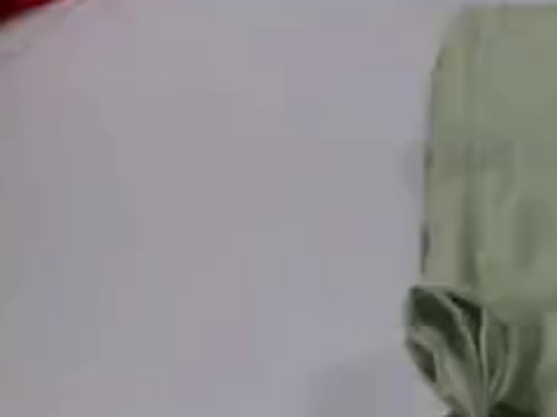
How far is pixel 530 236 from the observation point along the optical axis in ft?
0.890

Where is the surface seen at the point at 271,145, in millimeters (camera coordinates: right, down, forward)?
(-2, -31, 394)

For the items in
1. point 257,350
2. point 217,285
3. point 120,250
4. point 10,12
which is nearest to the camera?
point 257,350

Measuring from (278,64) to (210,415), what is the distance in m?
0.258

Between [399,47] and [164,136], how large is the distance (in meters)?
0.140

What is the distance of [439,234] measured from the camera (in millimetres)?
289

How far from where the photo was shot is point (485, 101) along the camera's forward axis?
1.178 feet

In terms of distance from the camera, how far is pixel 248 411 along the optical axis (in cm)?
25.7

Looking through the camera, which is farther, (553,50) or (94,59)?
(94,59)

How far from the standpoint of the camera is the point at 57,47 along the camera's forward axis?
58.7cm

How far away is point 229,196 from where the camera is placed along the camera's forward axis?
0.367 metres

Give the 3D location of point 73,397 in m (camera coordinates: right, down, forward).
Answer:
(-0.071, 0.067, 0.289)

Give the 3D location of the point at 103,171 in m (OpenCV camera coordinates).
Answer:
(-0.086, -0.019, 0.419)

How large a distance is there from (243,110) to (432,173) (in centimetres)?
14.1

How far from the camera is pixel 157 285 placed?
327 mm

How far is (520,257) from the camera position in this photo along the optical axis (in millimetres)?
264

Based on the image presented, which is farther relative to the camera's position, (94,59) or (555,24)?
(94,59)

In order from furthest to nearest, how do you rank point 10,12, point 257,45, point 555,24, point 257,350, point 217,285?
1. point 10,12
2. point 257,45
3. point 555,24
4. point 217,285
5. point 257,350

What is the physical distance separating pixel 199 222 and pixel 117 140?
11.0 centimetres

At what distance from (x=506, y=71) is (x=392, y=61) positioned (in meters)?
0.075

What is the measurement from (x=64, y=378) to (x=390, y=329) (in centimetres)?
12.2

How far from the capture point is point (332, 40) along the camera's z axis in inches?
18.66

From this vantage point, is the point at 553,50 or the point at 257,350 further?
the point at 553,50
